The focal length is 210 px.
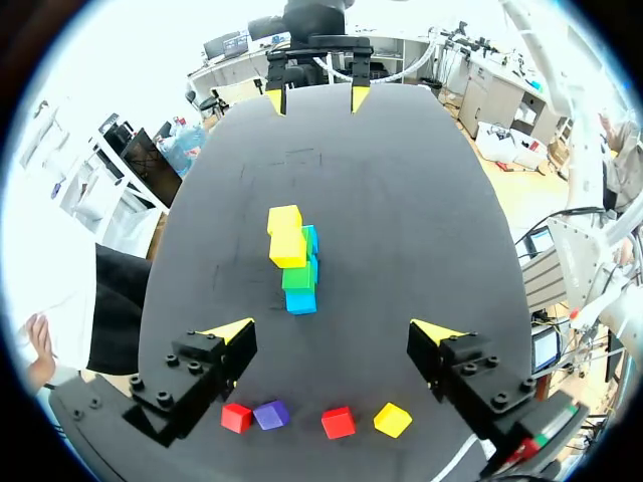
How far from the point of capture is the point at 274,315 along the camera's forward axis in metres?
0.26

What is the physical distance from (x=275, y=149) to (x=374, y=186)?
0.753 ft

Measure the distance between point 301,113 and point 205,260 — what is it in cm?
42.1

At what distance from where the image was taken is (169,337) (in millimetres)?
248

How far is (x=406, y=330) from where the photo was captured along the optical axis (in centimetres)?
23.6

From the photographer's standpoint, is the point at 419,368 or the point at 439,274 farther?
the point at 439,274

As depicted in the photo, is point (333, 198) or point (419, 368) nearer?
point (419, 368)

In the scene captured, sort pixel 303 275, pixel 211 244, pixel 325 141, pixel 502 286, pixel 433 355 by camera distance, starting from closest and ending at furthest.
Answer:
pixel 433 355
pixel 303 275
pixel 502 286
pixel 211 244
pixel 325 141

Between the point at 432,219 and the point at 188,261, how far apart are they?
41.2cm

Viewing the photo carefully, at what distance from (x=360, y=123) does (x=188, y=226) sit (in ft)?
1.41

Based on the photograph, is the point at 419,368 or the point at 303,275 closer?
the point at 419,368

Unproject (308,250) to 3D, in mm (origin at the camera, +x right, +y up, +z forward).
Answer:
(-26, -6, 244)

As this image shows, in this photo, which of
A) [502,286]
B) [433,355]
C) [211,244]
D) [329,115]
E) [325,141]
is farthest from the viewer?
[329,115]

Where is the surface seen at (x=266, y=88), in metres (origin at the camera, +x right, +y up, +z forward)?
(-0.081, 0.197, 0.204)

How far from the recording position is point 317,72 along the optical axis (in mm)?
1691

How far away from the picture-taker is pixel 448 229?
0.29m

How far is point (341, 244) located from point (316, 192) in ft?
0.34

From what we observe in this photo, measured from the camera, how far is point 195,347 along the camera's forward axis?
0.199 ft

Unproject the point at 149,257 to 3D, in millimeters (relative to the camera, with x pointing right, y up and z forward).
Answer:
(-1470, -99, 1236)

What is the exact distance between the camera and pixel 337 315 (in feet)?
0.83

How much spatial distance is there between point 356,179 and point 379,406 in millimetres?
343

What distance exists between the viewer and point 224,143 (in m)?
0.45

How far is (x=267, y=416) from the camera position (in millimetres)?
176
